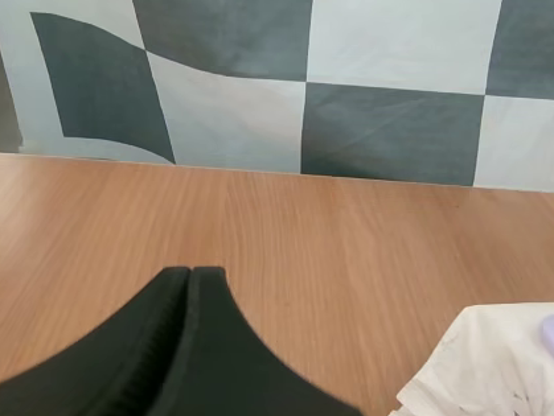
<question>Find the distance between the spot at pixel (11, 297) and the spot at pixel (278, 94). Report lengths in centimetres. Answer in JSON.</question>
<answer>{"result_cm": 26.1}</answer>
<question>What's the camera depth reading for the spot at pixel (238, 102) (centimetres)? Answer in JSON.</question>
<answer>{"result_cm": 44.6}</answer>
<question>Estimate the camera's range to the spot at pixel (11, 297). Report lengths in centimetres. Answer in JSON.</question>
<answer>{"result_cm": 30.0}</answer>
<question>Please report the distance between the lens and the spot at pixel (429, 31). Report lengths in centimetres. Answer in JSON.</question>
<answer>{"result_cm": 42.7}</answer>
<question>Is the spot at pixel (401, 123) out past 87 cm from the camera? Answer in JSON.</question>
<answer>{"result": false}</answer>
